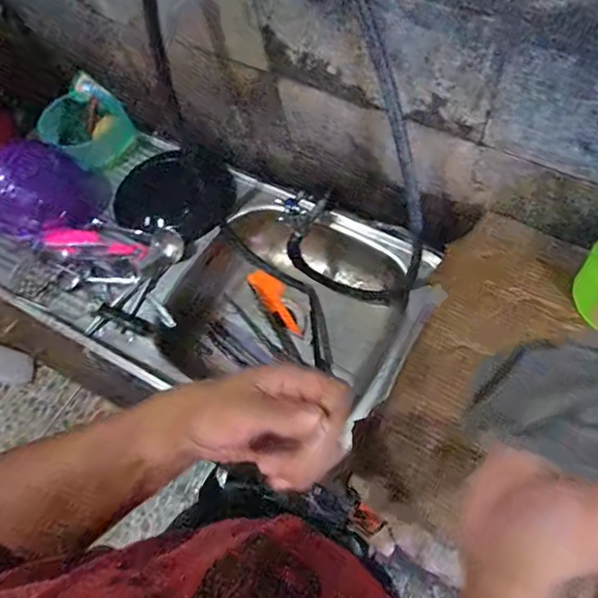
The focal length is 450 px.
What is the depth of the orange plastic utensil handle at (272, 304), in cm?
84.9
